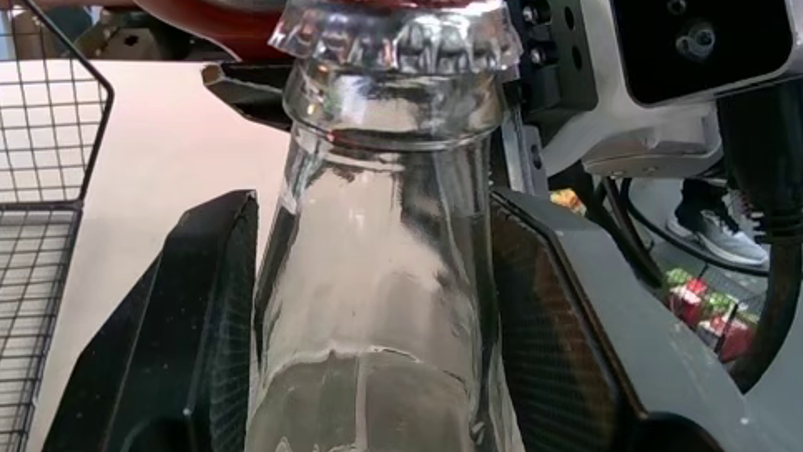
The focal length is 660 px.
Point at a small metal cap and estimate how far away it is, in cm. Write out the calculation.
Location: (354, 27)
Edges: (278, 26), (516, 31)
Size in pixels = √((516 - 278)² + (31 - 26)²) = 238 px
True size ≈ 3.0 cm
Distance from the camera = focal length · true size / size in pixels = 660 · 3.0 / 238 = 8.3 cm
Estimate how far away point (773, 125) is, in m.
0.147
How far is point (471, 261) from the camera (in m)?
0.087
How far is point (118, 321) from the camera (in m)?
0.069
